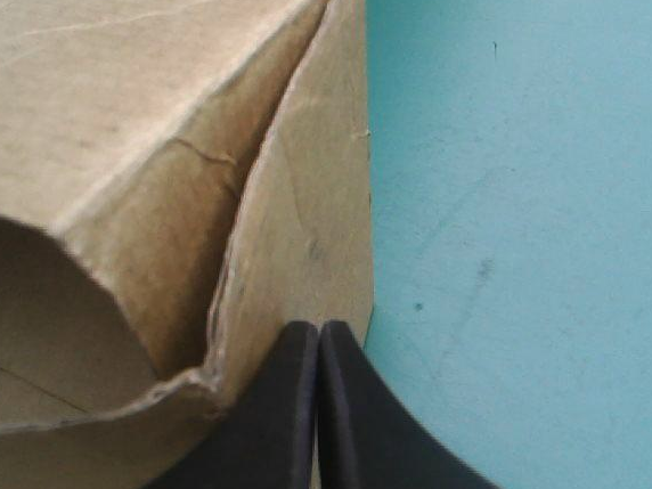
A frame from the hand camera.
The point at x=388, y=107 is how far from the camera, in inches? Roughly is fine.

13 inches

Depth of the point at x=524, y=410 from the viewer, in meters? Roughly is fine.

0.25 meters

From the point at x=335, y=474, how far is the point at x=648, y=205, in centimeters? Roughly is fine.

26 centimeters

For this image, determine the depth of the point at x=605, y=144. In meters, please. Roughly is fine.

0.30 meters

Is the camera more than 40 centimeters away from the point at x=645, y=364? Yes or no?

no

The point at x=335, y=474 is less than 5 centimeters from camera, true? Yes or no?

no

